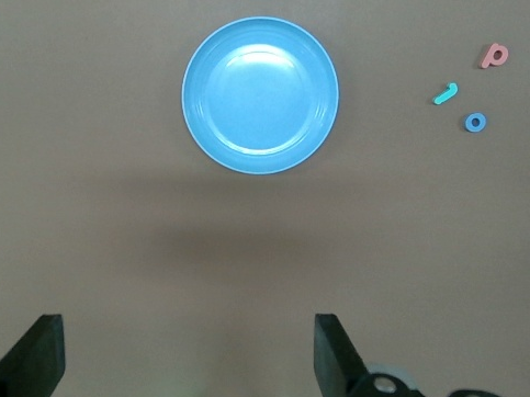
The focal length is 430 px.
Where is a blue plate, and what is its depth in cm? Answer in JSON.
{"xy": [260, 94], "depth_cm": 55.6}
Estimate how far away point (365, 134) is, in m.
0.562
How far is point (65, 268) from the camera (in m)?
0.630
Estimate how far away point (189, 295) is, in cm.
62.5
